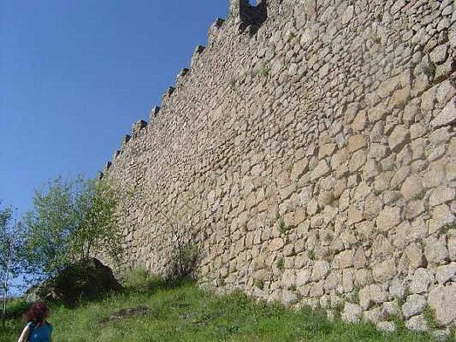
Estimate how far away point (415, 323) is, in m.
6.578
